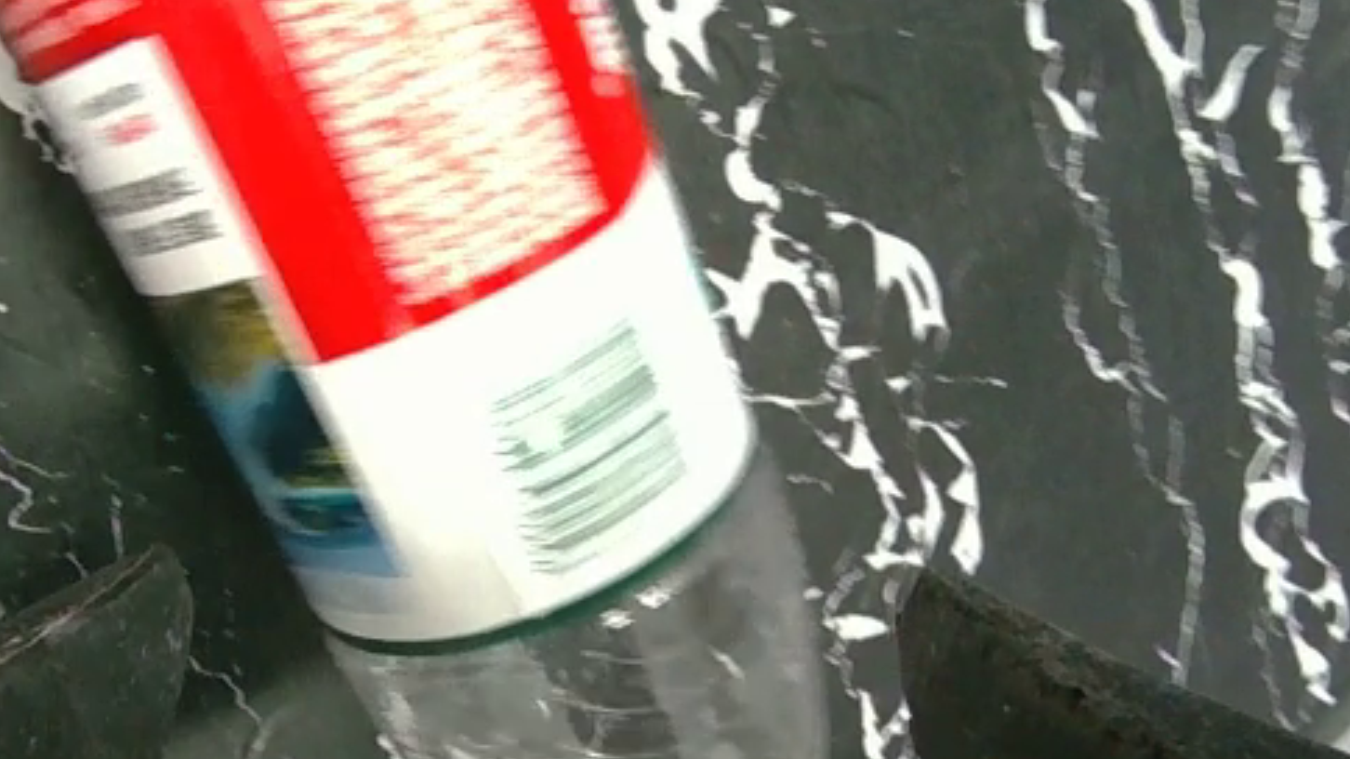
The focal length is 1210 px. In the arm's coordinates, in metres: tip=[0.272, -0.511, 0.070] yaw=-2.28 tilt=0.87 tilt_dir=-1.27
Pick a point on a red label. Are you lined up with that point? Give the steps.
Red label: pixel (428, 227)
Spot straight below the gripper: (537, 584)
Error right in the picture ≈ -0.022 m
Error up in the picture ≈ 0.043 m
Picture right, in the arm's axes = (cos(yaw), sin(yaw)) = (cos(-2.28), sin(-2.28)) = (-0.651, -0.759)
Picture up, in the arm's axes = (-sin(yaw), cos(yaw)) = (0.759, -0.651)
Move = error right × picture right + error up × picture up = -0.022 × (-0.651, -0.759) + 0.043 × (0.759, -0.651) = (0.047, -0.011) m
Goal = tip + move = (0.272, -0.511) + (0.047, -0.011) = (0.319, -0.522) m
Distance to move = √(0.047² + (-0.011)²) = 0.048 m
Lined up (within 0.02 m)? 0.048 ≥ 0.02, so no
